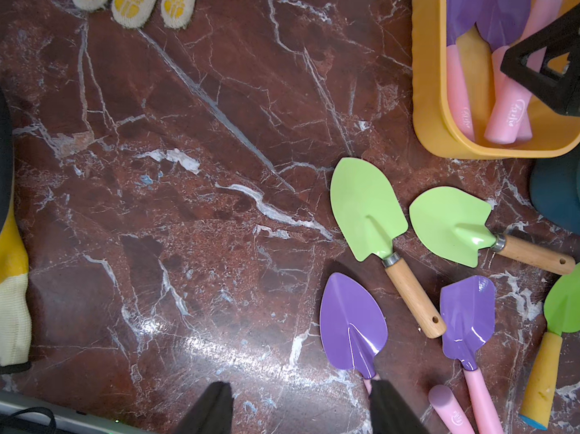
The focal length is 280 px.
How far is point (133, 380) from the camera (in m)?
0.257
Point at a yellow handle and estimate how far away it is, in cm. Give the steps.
Pixel: (540, 391)
Endpoints: (532, 426), (551, 333)
Apparent size = sqrt((551 - 532)**2 + (426 - 333)**2) = 95 px
Actual size ~ 10.2 cm
Distance from the camera = focal length * actual size / apparent size = 280 * 10.2 / 95 = 30.1 cm
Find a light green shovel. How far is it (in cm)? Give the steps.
Pixel: (365, 205)
Endpoints: (343, 157), (411, 312)
Apparent size = sqrt((411 - 343)**2 + (312 - 157)**2) = 169 px
Actual size ~ 16.4 cm
Distance from the camera = focal length * actual size / apparent size = 280 * 16.4 / 169 = 27.2 cm
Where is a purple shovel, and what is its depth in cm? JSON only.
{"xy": [354, 331], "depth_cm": 28.8}
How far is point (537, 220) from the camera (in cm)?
33.6
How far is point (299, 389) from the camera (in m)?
0.286
